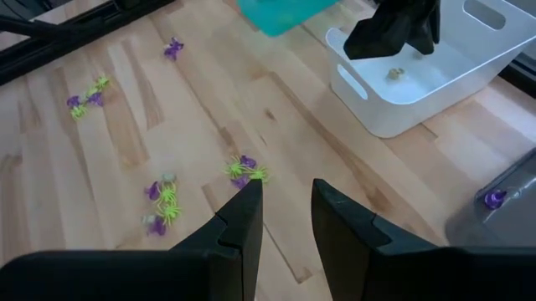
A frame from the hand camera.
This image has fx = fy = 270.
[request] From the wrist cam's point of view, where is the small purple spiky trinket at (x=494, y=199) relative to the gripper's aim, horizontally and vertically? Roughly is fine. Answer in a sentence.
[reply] The offset is 224 millimeters right and 91 millimeters down.
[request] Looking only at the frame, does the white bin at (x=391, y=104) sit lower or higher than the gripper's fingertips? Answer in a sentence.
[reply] The white bin at (x=391, y=104) is higher in the frame.
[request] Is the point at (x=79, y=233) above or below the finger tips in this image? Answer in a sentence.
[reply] In the image, the point at (x=79, y=233) is below the finger tips.
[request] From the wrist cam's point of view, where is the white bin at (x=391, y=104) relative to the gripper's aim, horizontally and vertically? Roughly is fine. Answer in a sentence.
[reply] The offset is 110 millimeters right and 4 millimeters up.
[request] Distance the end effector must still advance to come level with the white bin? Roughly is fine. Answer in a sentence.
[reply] That'd be 167 millimeters.
